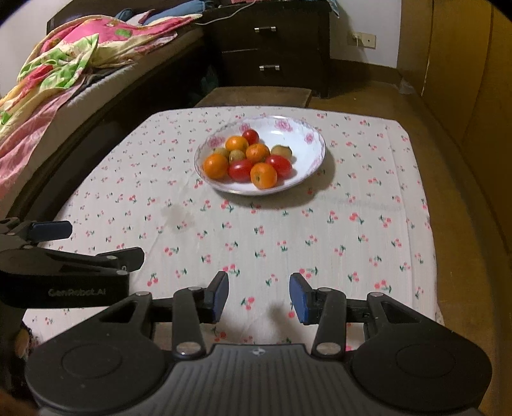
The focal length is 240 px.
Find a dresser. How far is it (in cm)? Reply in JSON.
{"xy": [272, 48], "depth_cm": 86.1}
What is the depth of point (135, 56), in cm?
49.4
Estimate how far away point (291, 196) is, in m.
0.30
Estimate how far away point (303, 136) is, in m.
0.35
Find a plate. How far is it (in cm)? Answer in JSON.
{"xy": [307, 160], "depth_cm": 32.1}
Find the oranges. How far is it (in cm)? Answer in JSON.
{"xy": [263, 175], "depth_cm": 28.4}
